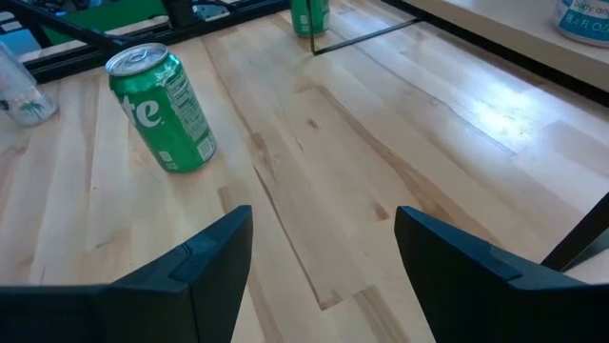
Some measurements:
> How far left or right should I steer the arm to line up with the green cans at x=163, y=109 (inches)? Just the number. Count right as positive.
-5.3
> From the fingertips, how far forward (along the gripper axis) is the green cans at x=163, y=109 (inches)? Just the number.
7.0
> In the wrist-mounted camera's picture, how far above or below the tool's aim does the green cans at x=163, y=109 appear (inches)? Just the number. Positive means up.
0.4
